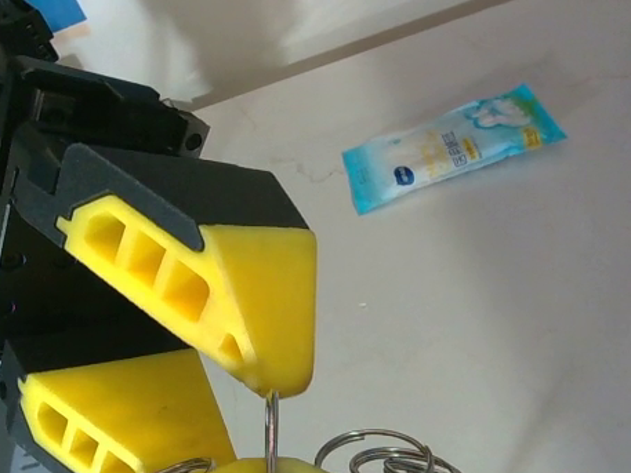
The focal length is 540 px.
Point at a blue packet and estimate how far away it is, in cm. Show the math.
Position in the image: (492, 130)
Edge pixels: (349, 183), (546, 110)
Apparent size = sqrt((546 - 349)^2 + (183 - 110)^2) = 210 px
Real size: about 17.6 cm
Distance from the camera = focal length * real size / apparent size = 540 * 17.6 / 210 = 45.3 cm
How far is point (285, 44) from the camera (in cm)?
67.2
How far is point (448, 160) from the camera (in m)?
0.459
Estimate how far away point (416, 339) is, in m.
0.381
